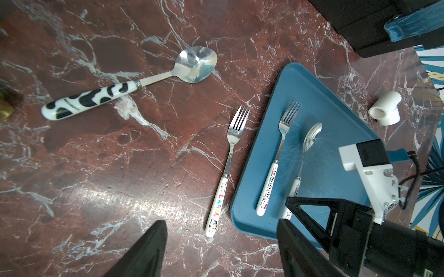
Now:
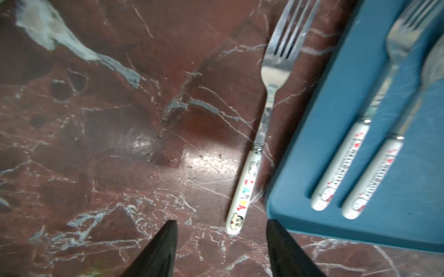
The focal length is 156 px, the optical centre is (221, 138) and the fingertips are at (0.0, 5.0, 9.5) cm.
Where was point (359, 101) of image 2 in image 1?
[273, 152]
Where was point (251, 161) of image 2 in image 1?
[222, 182]
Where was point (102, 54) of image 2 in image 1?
[151, 123]
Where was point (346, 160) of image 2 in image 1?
[270, 182]
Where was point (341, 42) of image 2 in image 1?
[260, 125]
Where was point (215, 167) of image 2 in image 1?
[201, 187]
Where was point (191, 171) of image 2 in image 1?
[187, 190]
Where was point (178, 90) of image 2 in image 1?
[186, 142]
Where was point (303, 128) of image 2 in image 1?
[247, 164]
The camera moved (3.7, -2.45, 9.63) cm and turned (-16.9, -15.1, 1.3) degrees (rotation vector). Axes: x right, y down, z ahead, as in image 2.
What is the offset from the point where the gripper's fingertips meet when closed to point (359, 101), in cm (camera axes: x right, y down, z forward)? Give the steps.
In image 1: (273, 152)
Lens distortion: small
Corrected for the turn = (273, 152) rotated by (16.9, 15.1, -1.3) degrees = (326, 102)
Disparity in x = 326 - 359 = -33 px
Pixels from centre = 326 - 221 = 105 px
Depth = (focal length × move right - pixels from centre × move ahead) / disparity = (156 × 3.7 - 105 × 9.63) / (-33) = (577.2 - 1011.15) / (-33) = -433.95 / (-33) = 13.2 cm
Right of the camera ≈ 11.8 cm
Down from the camera ≈ -2.9 cm
Offset = (right, down, depth) - fingertips = (11.8, -2.9, 13.2) - (0.0, 5.0, 9.5) = (11.8, -7.9, 3.7) cm
Would closing now pinch that exact spot? no
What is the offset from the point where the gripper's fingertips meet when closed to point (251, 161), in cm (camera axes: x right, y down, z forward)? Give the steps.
In image 1: (222, 182)
Lens distortion: small, but non-square pixels can throw off triangulation
Depth ≈ 12.4 cm
Right of the camera = (x - centre x) × depth / focal length = (251 - 221) × 12.4 / 156 = 2.4 cm
Down from the camera = (y - centre y) × depth / focal length = (161 - 138) × 12.4 / 156 = 1.8 cm
Offset = (right, down, depth) - fingertips = (2.4, 1.8, 12.4) - (0.0, 5.0, 9.5) = (2.4, -3.2, 2.9) cm
Would closing now pinch that exact spot? no
